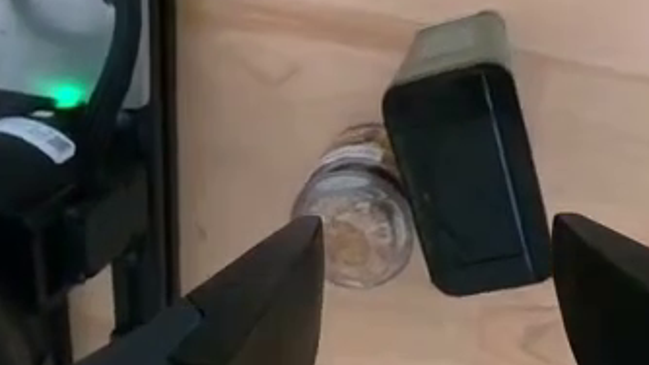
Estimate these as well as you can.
In terms of distance from the camera, does the black boxy spice exceed pixel (x=175, y=45)? Answer yes or no.
Answer:
No.
If I'm looking through this camera, how far away is pixel (x=315, y=274)? Measure in inches.
Answer:
Around 4.0 inches.
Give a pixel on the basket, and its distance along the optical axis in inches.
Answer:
No basket visible.
Pixel (x=67, y=286) is how far from the camera? Measure in inches.
Answer:
Around 7.9 inches.
